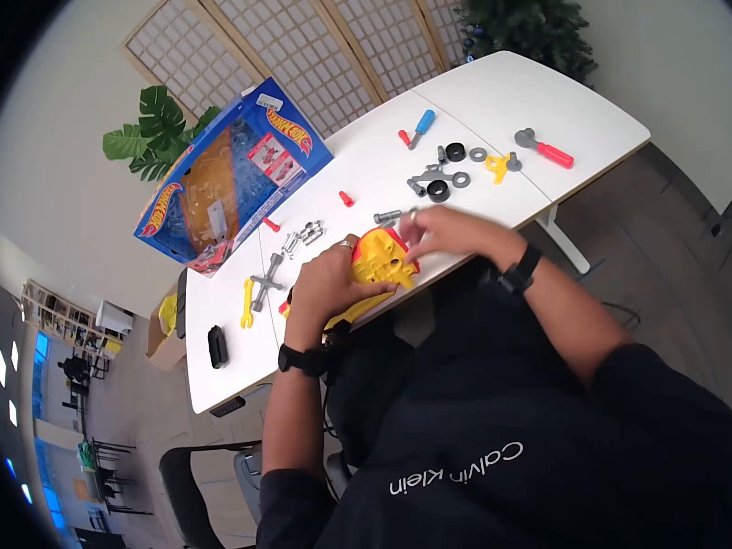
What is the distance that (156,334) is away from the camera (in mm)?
1649

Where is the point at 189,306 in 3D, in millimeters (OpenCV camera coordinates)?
(-592, 103, 801)

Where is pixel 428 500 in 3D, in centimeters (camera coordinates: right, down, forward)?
(4.4, 18.1, 16.6)

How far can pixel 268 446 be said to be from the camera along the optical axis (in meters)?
0.32

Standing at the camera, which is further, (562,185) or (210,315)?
(210,315)

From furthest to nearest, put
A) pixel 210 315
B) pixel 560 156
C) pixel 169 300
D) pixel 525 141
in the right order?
pixel 169 300 → pixel 210 315 → pixel 525 141 → pixel 560 156

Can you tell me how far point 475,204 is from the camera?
0.48m

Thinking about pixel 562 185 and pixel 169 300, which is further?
pixel 169 300

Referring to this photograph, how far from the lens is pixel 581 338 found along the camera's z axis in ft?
0.85

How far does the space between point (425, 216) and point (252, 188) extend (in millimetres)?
564

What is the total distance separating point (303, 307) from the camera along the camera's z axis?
1.197 ft

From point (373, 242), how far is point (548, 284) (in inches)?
9.58

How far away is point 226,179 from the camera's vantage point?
0.67 metres

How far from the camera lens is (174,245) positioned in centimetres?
67.2

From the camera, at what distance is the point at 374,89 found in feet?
3.99

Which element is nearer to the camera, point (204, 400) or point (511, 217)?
point (511, 217)

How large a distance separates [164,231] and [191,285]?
0.27m

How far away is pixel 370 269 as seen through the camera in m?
0.42

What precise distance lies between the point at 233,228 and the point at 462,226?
70.5 centimetres

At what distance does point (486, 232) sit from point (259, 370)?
0.53m

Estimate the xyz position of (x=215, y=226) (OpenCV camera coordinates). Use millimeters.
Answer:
(-433, -135, 715)

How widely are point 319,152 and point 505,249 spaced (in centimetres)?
56.5

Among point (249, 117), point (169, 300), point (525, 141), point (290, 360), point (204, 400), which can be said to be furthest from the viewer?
point (169, 300)
